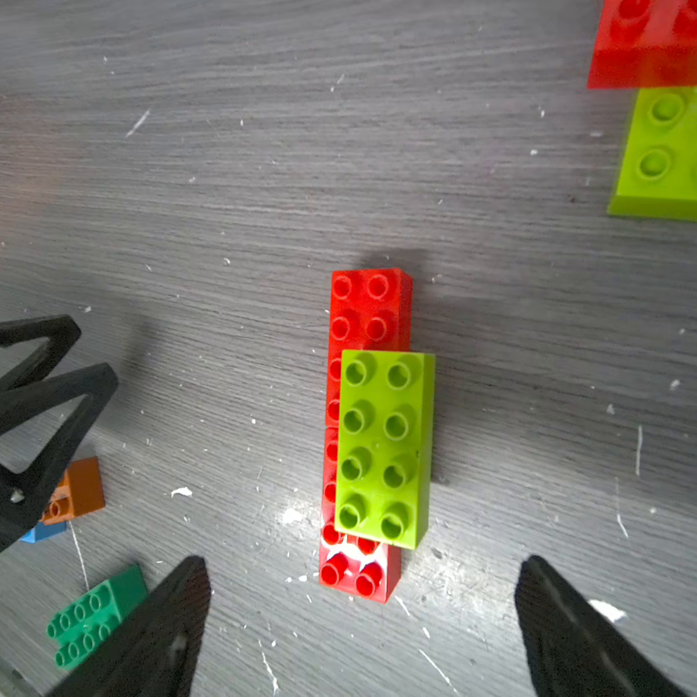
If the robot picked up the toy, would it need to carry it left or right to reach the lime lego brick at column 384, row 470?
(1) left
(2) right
1
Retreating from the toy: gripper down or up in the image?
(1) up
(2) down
2
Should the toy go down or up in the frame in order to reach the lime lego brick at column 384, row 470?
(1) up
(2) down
2
